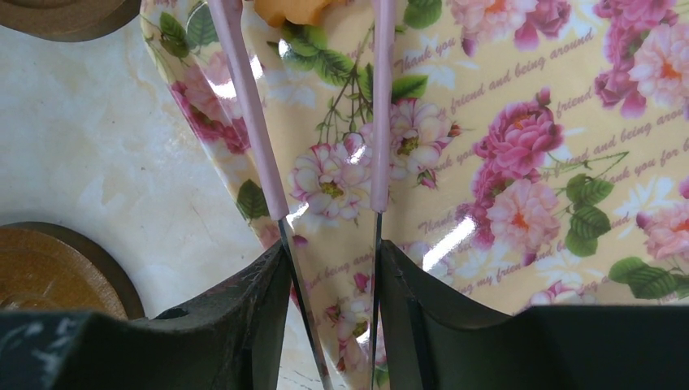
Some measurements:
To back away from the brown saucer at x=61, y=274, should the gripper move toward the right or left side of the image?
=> right
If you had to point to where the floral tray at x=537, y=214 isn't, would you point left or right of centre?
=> left
